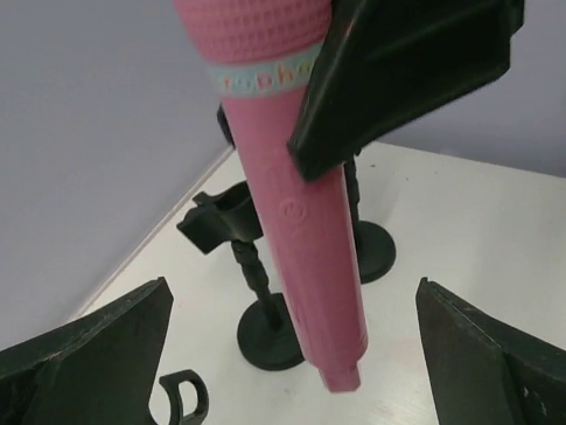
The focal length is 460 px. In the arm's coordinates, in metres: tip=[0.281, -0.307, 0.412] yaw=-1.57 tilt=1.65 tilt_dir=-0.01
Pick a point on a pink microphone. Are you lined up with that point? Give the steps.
Pink microphone: at (253, 7)
Spot straight below the gripper: below the image
Error right in the image ~ 0.005 m
Error up in the image ~ 0.026 m
Image right, in the arm's axes = (cos(yaw), sin(yaw)) = (cos(-1.57), sin(-1.57)) = (0.001, -1.000)
Image up, in the arm's axes = (-sin(yaw), cos(yaw)) = (1.000, 0.001)
Move = error right * image right + error up * image up = 0.005 * (0.001, -1.000) + 0.026 * (1.000, 0.001) = (0.026, -0.005) m
Target = tip + move = (0.281, -0.307) + (0.026, -0.005) = (0.307, -0.312) m
Distance to move = sqrt(0.026**2 + (-0.005)**2) = 0.026 m
Lined up (within 0.02 m)? 0.026 >= 0.02, so no
